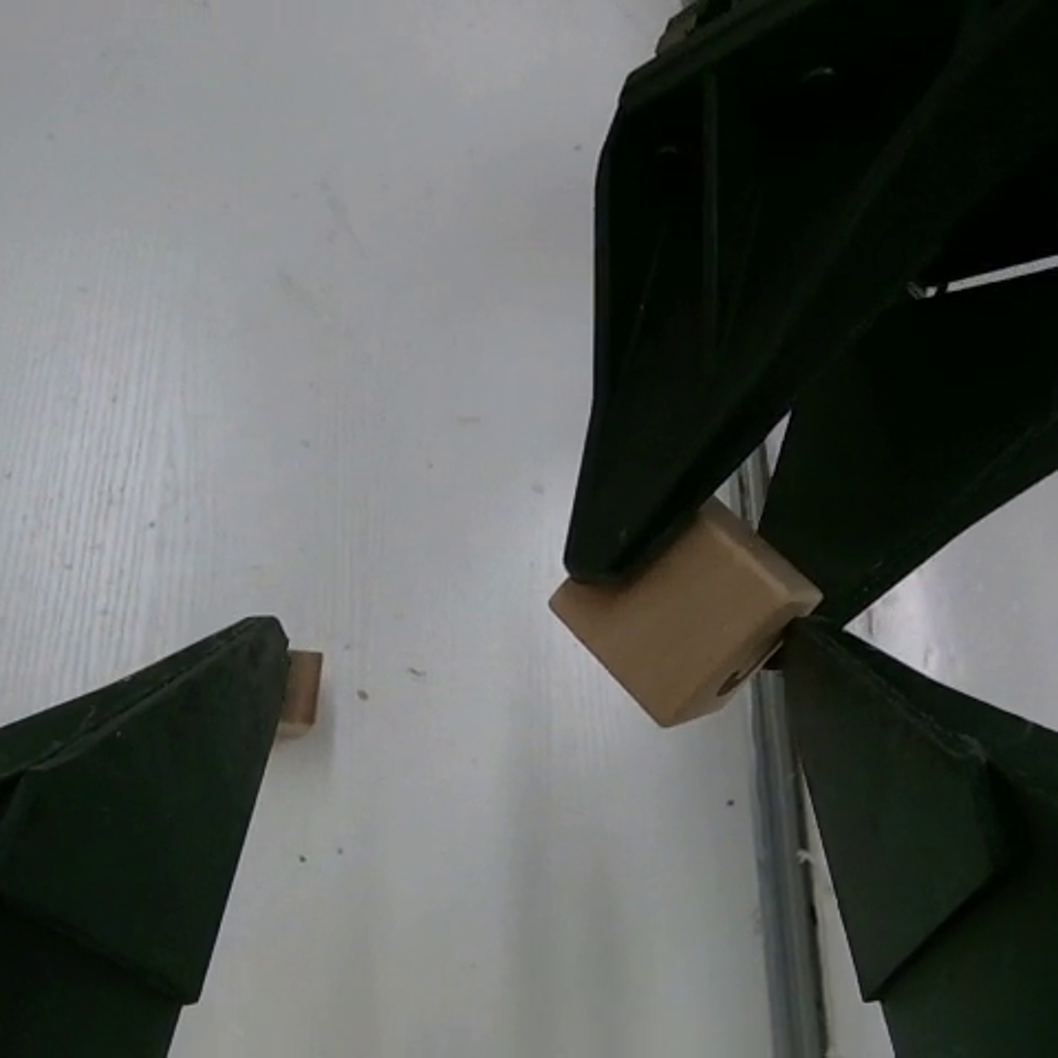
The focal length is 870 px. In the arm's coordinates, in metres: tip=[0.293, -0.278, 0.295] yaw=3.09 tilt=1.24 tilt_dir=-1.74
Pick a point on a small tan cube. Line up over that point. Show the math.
Small tan cube: pixel (679, 633)
Spot straight below the gripper: (527, 635)
Error right in the picture ≈ 0.017 m
Error up in the picture ≈ -0.004 m
Picture right, in the arm's axes = (cos(yaw), sin(yaw)) = (cos(3.09), sin(3.09)) = (-0.999, 0.052)
Picture up, in the arm's axes = (-sin(yaw), cos(yaw)) = (-0.052, -0.999)
Move = error right × picture right + error up × picture up = 0.017 × (-0.999, 0.052) + (-0.004) × (-0.052, -0.999) = (-0.017, 0.005) m
Goal = tip + move = (0.293, -0.278) + (-0.017, 0.005) = (0.276, -0.273) m
Length of the move = √((-0.017)² + 0.005²) = 0.018 m
Lined up already (within 0.02 m)? 0.018 < 0.02, so yes
